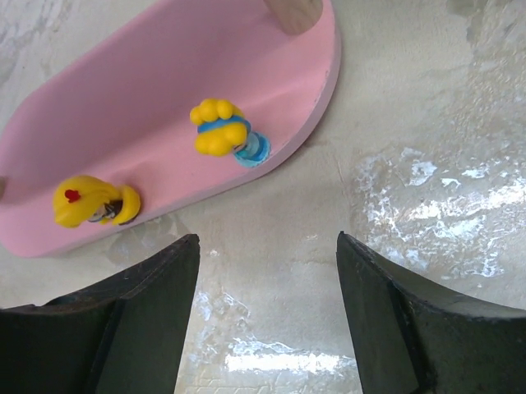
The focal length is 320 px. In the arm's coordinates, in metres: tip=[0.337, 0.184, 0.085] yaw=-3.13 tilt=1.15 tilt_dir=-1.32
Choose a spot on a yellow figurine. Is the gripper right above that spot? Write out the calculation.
Yellow figurine: at (83, 199)
Going straight down, the gripper lands at: (318, 249)
Error right in the picture ≈ -0.127 m
Error up in the picture ≈ 0.030 m
Picture right, in the arm's axes = (cos(yaw), sin(yaw)) = (cos(-3.13), sin(-3.13)) = (-1.000, -0.012)
Picture up, in the arm's axes = (-sin(yaw), cos(yaw)) = (0.012, -1.000)
Move = error right × picture right + error up × picture up = -0.127 × (-1.000, -0.012) + 0.030 × (0.012, -1.000) = (0.127, -0.028) m
Target = tip + move = (0.337, 0.184) + (0.127, -0.028) = (0.464, 0.156) m
Length of the move = √(0.127² + (-0.028)²) = 0.130 m
Lined up (within 0.02 m)? 0.130 ≥ 0.02, so no
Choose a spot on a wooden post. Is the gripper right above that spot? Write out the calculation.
Wooden post: at (297, 16)
Going straight down, the gripper lands at: (318, 249)
Error right in the picture ≈ 0.009 m (measured in the arm's xy plane; from this camera angle, the point appears left of the landing spot)
Error up in the picture ≈ 0.134 m
Picture right, in the arm's axes = (cos(yaw), sin(yaw)) = (cos(-3.13), sin(-3.13)) = (-1.000, -0.012)
Picture up, in the arm's axes = (-sin(yaw), cos(yaw)) = (0.012, -1.000)
Move = error right × picture right + error up × picture up = 0.009 × (-1.000, -0.012) + 0.134 × (0.012, -1.000) = (-0.007, -0.134) m
Target = tip + move = (0.337, 0.184) + (-0.007, -0.134) = (0.330, 0.050) m
Length of the move = √((-0.007)² + (-0.134)²) = 0.134 m
Lined up (within 0.02 m)? 0.134 ≥ 0.02, so no
